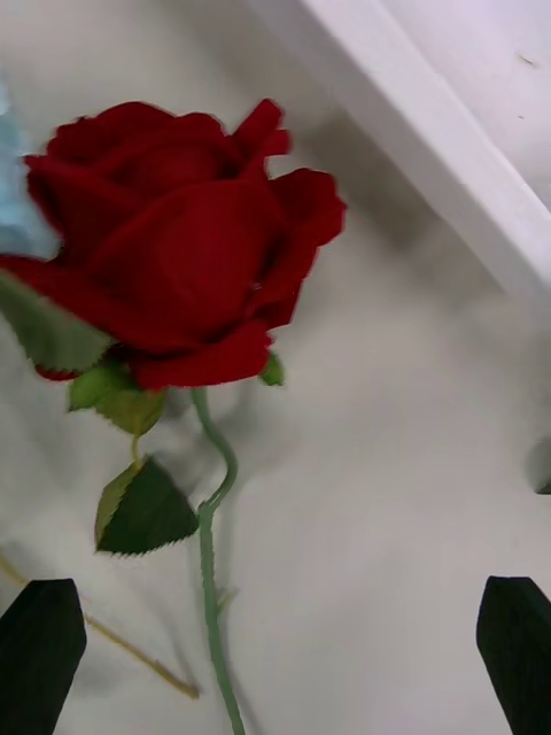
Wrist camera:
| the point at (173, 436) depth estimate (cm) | 18.6 |
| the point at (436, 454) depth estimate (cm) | 18.3 |
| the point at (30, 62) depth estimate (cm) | 14.3 |
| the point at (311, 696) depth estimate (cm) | 23.3 |
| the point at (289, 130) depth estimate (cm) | 14.6 |
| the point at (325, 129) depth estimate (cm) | 14.6 |
